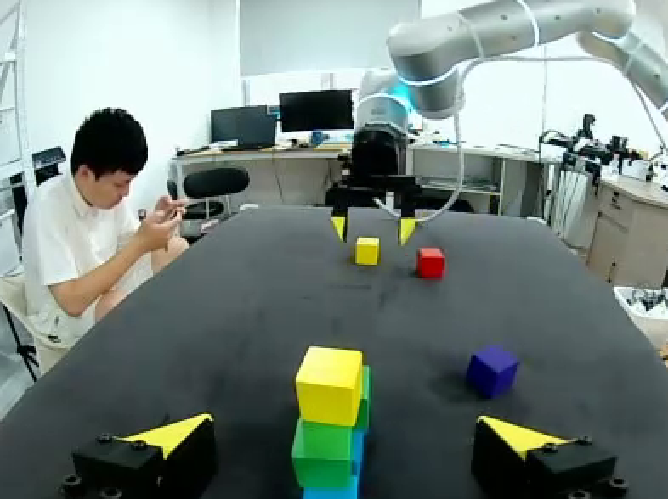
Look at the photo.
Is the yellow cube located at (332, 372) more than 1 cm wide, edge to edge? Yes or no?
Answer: yes
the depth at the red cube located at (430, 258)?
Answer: The camera is 46.4 cm from the red cube located at (430, 258).
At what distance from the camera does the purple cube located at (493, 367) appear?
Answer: The depth is 26.5 cm.
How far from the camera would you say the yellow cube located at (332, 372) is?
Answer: About 18.3 cm.
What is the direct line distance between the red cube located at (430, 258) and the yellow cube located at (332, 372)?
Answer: Close to 31.7 cm.
